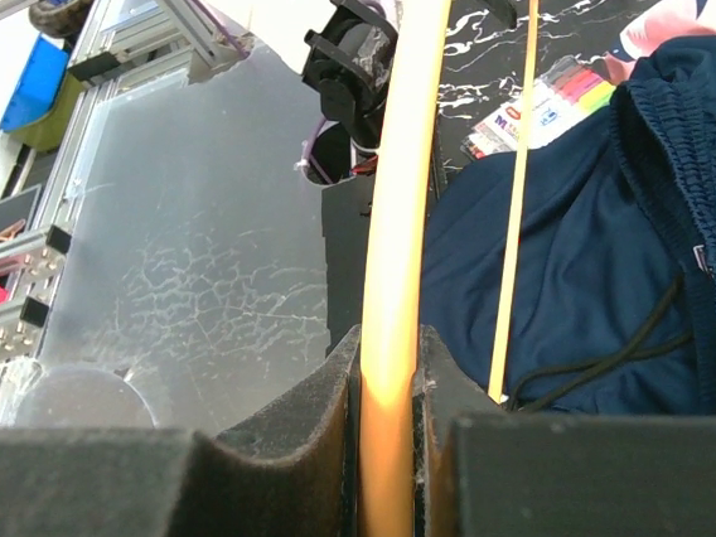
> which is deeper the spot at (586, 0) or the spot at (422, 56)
I think the spot at (586, 0).
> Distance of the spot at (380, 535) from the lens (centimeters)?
About 9.2 cm.
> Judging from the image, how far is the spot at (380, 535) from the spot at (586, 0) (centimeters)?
The distance is about 63.6 cm.
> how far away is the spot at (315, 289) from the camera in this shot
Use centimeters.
53.7 cm.
